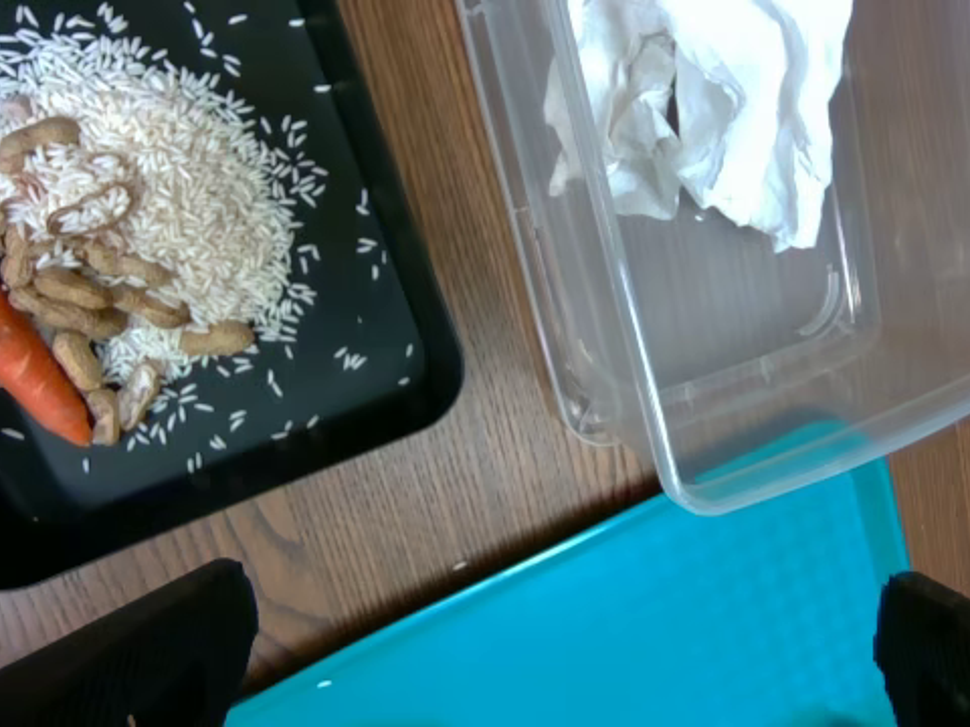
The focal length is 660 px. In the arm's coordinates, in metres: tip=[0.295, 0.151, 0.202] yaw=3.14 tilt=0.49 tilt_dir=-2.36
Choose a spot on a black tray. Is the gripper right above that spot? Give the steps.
Black tray: at (25, 515)
Spot straight below the gripper: (399, 387)
Offset right in the image ≈ -0.141 m
Offset up in the image ≈ -0.044 m
Image right, in the arm's axes = (cos(yaw), sin(yaw)) = (cos(3.14), sin(3.14)) = (-1.000, 0.002)
Image up, in the arm's axes = (-sin(yaw), cos(yaw)) = (-0.002, -1.000)
Move = offset right × image right + offset up × image up = -0.141 × (-1.000, 0.002) + (-0.044) × (-0.002, -1.000) = (0.141, 0.044) m
Goal = tip + move = (0.295, 0.151) + (0.141, 0.044) = (0.436, 0.195) m
Distance to move = √(0.141² + 0.044²) = 0.148 m
Lined up (within 0.02 m)? 0.148 ≥ 0.02, so no
